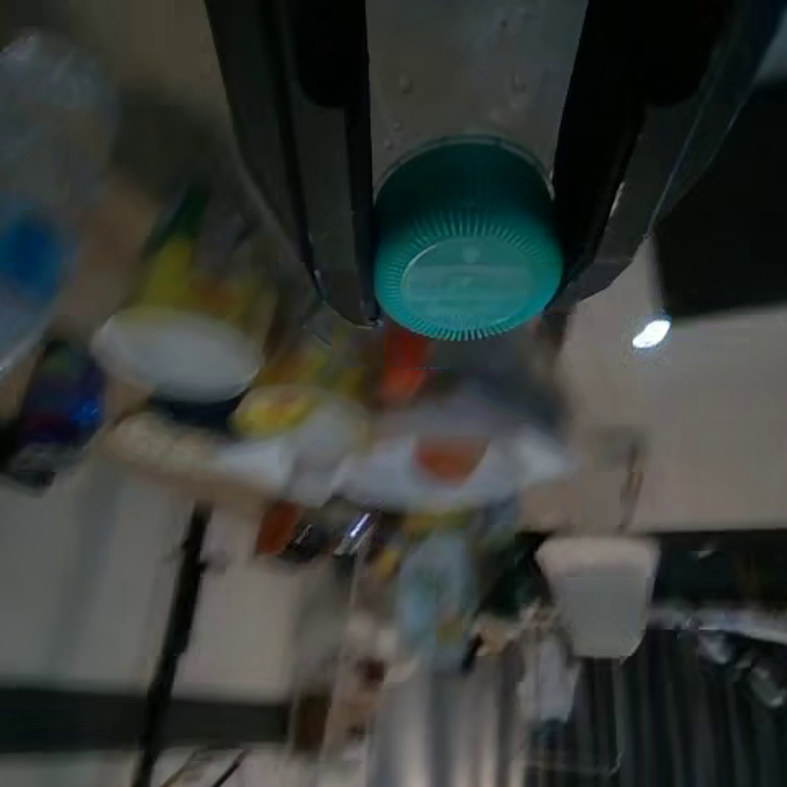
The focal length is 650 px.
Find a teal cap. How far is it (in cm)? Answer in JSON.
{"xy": [468, 236], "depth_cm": 8.3}
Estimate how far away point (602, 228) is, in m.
0.080
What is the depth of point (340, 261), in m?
0.084
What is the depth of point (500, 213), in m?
0.082
